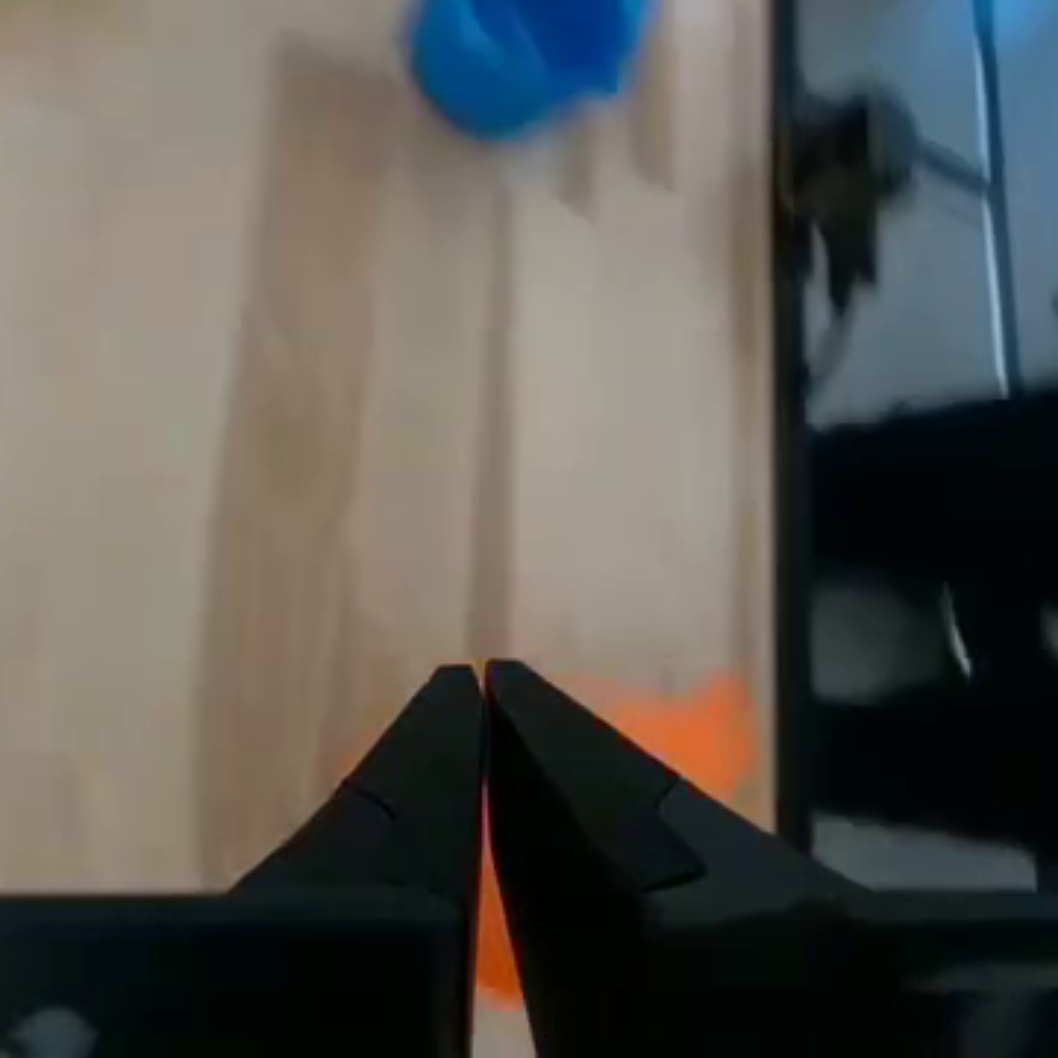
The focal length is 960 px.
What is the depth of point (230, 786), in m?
0.279
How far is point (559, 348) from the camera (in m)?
0.376
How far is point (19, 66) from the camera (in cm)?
28.7
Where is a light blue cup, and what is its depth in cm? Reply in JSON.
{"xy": [509, 57], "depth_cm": 32.1}
